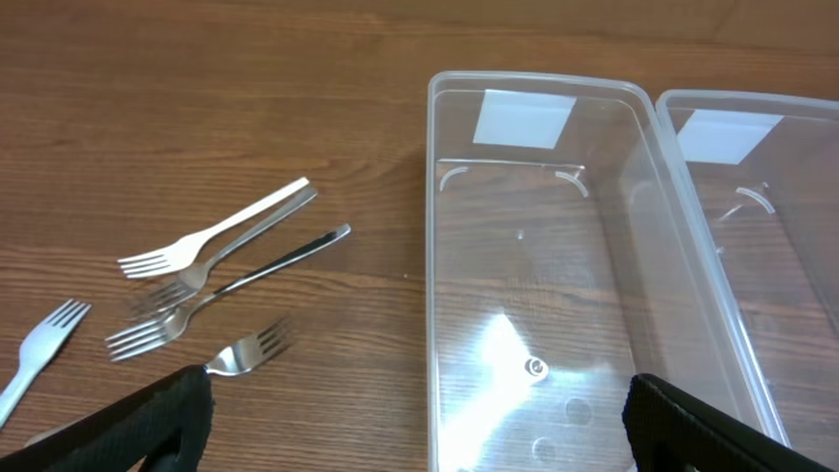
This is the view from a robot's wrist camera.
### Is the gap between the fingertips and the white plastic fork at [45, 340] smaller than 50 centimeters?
yes

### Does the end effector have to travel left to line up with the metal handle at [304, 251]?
yes

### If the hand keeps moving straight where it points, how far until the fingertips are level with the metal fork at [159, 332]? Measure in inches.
Looks like 7.4 inches.

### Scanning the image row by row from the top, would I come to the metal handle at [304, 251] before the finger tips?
Yes.

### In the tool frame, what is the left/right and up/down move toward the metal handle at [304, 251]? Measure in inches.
To line the gripper up with the metal handle at [304, 251] in its own frame, it should move 3.9 inches to the left and 3.9 inches down.

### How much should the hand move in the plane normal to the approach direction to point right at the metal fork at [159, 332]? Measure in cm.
To center the metal fork at [159, 332] on the tool axis, the gripper moves 20.0 centimeters to the left and 13.5 centimeters down.

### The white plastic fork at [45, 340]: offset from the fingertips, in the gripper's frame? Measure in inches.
Move 10.9 inches to the left, 5.2 inches down and 6.8 inches forward.

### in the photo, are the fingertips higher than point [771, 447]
Yes.

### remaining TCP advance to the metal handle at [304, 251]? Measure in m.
Looks like 0.252 meters.

